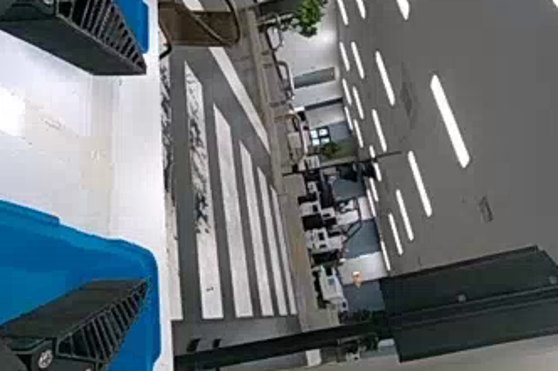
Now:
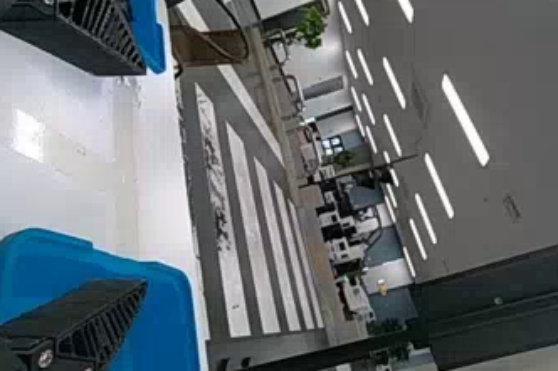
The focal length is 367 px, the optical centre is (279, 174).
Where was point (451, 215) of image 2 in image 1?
[429, 213]
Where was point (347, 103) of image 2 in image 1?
[337, 95]
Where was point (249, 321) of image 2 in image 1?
[223, 304]
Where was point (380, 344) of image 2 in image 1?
[347, 333]
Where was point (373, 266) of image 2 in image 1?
[351, 257]
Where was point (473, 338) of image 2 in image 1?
[435, 332]
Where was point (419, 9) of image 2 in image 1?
[415, 8]
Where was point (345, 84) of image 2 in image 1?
[337, 76]
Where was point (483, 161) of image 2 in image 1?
[463, 163]
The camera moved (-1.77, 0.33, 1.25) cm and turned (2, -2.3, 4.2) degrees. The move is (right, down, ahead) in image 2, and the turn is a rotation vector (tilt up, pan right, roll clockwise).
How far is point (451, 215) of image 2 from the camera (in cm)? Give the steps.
Same point in image 1: (429, 213)
Lens distortion: small
Corrected for the turn = (429, 213) rotated by (-2, 2.3, -4.2) degrees = (450, 215)
Shift in x = 450 - 451 = -1 px, too small to triangulate
Depth by eye: about 632.8 cm
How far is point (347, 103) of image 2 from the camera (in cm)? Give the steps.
Same point in image 1: (337, 95)
Lens distortion: small
Corrected for the turn = (337, 95) rotated by (-2, 2.3, -4.2) degrees = (346, 103)
Shift in x = 346 - 347 = -1 px, too small to triangulate
Depth by eye: about 800.2 cm
